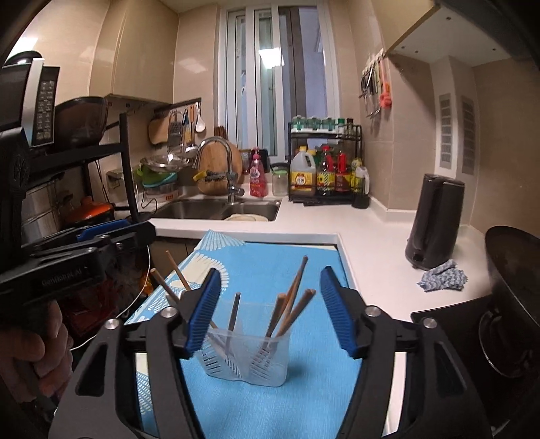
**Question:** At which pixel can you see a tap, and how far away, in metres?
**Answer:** (230, 176), 1.107 m

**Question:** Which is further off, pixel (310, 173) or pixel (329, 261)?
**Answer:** pixel (310, 173)

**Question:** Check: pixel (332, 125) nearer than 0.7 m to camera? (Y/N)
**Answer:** N

